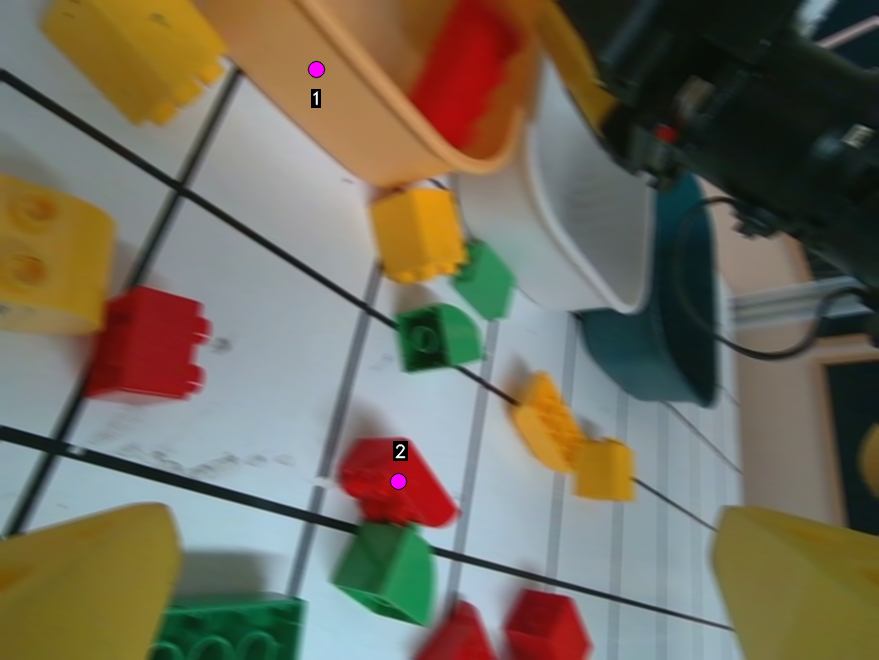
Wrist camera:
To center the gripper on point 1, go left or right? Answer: Left.
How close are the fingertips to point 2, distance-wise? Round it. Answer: Around 14 centimeters.
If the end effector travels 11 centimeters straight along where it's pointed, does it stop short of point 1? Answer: Yes.
